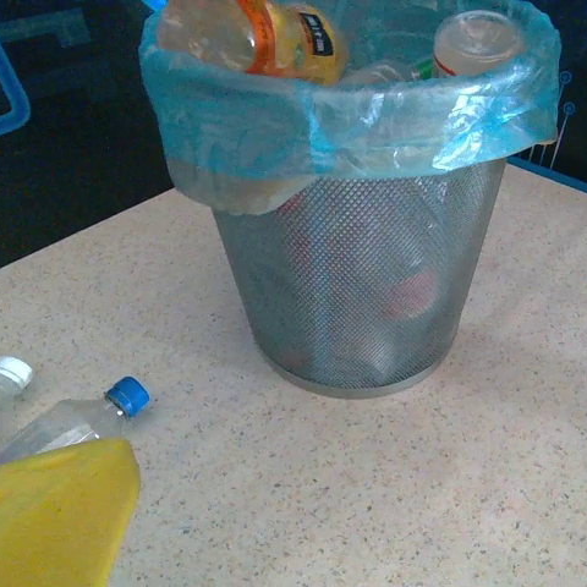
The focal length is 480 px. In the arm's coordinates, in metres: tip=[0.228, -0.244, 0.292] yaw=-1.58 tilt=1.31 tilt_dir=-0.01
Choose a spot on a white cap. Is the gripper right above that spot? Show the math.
White cap: at (10, 367)
Going straight down, the gripper lands: below the picture
Error right in the picture ≈ -0.303 m
Error up in the picture ≈ 0.202 m
Picture right, in the arm's axes = (cos(yaw), sin(yaw)) = (cos(-1.58), sin(-1.58)) = (-0.009, -1.000)
Picture up, in the arm's axes = (-sin(yaw), cos(yaw)) = (1.000, -0.009)
Move = error right × picture right + error up × picture up = -0.303 × (-0.009, -1.000) + 0.202 × (1.000, -0.009) = (0.205, 0.301) m
Goal = tip + move = (0.228, -0.244) + (0.205, 0.301) = (0.433, 0.057) m
Distance to move = √(0.205² + 0.301²) = 0.364 m
Lined up (within 0.02 m)? 0.364 ≥ 0.02, so no
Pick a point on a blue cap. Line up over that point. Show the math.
Blue cap: at (126, 391)
Going straight down, the gripper lands: below the picture
Error right in the picture ≈ -0.198 m
Error up in the picture ≈ 0.185 m
Picture right, in the arm's axes = (cos(yaw), sin(yaw)) = (cos(-1.58), sin(-1.58)) = (-0.009, -1.000)
Picture up, in the arm's axes = (-sin(yaw), cos(yaw)) = (1.000, -0.009)
Move = error right × picture right + error up × picture up = -0.198 × (-0.009, -1.000) + 0.185 × (1.000, -0.009) = (0.187, 0.196) m
Goal = tip + move = (0.228, -0.244) + (0.187, 0.196) = (0.415, -0.048) m
Distance to move = √(0.187² + 0.196²) = 0.271 m
Lined up already (within 0.02 m)? 0.271 ≥ 0.02, so no
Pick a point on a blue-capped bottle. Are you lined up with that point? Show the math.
Blue-capped bottle: at (75, 421)
Going straight down, the gripper lands: below the picture
Error right in the picture ≈ -0.219 m
Error up in the picture ≈ 0.149 m
Picture right, in the arm's axes = (cos(yaw), sin(yaw)) = (cos(-1.58), sin(-1.58)) = (-0.009, -1.000)
Picture up, in the arm's axes = (-sin(yaw), cos(yaw)) = (1.000, -0.009)
Move = error right × picture right + error up × picture up = -0.219 × (-0.009, -1.000) + 0.149 × (1.000, -0.009) = (0.151, 0.218) m
Goal = tip + move = (0.228, -0.244) + (0.151, 0.218) = (0.379, -0.026) m
Distance to move = √(0.151² + 0.218²) = 0.265 m
Lined up (within 0.02 m)? 0.265 ≥ 0.02, so no
